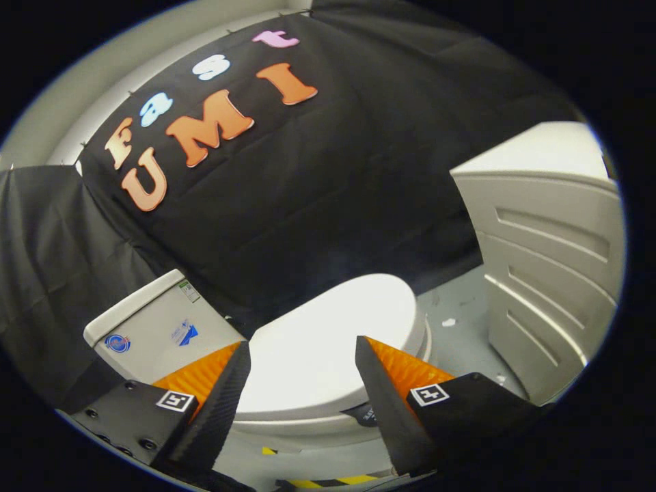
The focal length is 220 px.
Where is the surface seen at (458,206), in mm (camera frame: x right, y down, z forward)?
(769, -265, 1094)

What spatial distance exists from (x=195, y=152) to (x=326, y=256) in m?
0.968

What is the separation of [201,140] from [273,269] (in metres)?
0.925

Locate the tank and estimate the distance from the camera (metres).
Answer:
(158, 329), 0.381 metres

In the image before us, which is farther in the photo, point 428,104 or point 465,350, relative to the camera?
point 428,104

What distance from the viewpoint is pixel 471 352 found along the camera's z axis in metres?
0.665

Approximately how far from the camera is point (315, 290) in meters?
1.281

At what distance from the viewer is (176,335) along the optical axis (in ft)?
1.364

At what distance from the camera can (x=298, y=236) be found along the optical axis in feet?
3.732

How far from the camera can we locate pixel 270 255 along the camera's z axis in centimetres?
117.5

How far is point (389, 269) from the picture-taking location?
125.6 cm

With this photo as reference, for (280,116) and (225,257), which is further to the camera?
(225,257)

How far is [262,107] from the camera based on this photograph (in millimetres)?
857

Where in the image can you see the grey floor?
(459, 329)

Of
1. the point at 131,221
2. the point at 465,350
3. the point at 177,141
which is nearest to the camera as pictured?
the point at 465,350

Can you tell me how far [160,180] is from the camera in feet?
3.027

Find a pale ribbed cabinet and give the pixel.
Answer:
(547, 272)

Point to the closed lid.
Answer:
[329,335]

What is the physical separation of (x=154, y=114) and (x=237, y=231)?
1.055m

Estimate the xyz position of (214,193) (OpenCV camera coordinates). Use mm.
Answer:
(-580, -323, 1007)

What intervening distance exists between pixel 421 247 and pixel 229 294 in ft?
4.007
